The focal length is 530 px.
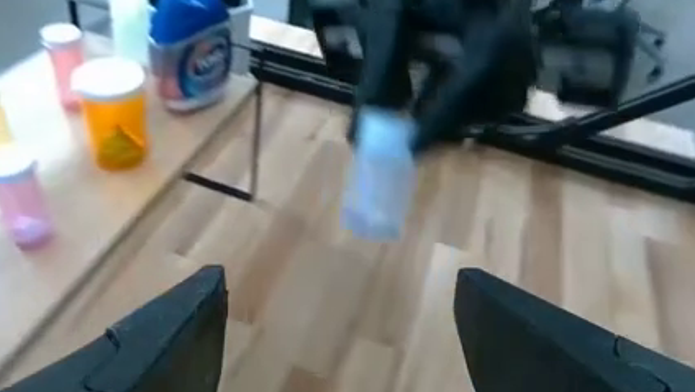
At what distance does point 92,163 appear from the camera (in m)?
0.369

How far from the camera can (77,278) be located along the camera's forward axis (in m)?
0.298

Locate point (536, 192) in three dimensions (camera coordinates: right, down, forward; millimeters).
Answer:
(226, -4, 660)

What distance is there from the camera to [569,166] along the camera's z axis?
70.2 centimetres

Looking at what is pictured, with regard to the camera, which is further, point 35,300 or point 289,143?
point 289,143

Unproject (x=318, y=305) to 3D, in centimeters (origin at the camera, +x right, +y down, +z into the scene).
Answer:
(-2.7, 10.1, 49.0)

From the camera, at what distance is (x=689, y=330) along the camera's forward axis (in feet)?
1.754

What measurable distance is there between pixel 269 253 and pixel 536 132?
1.270 ft

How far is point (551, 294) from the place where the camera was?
1.777 ft

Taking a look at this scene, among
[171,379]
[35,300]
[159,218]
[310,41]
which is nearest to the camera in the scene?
[171,379]

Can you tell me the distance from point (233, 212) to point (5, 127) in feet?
0.833

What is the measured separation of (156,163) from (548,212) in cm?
45.4

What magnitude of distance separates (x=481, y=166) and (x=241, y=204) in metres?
0.307

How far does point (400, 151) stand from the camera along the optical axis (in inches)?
8.72

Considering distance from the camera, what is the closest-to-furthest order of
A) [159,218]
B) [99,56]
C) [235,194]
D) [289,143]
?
1. [99,56]
2. [159,218]
3. [235,194]
4. [289,143]

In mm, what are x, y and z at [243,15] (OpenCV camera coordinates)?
(-123, -213, 620)

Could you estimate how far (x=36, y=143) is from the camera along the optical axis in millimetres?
376

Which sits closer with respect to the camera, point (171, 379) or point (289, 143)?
point (171, 379)

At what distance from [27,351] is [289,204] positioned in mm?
342

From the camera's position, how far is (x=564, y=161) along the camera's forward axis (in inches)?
27.62

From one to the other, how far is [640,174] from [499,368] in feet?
2.265

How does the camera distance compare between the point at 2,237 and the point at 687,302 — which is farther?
the point at 687,302

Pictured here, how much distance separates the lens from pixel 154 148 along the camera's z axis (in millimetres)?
391
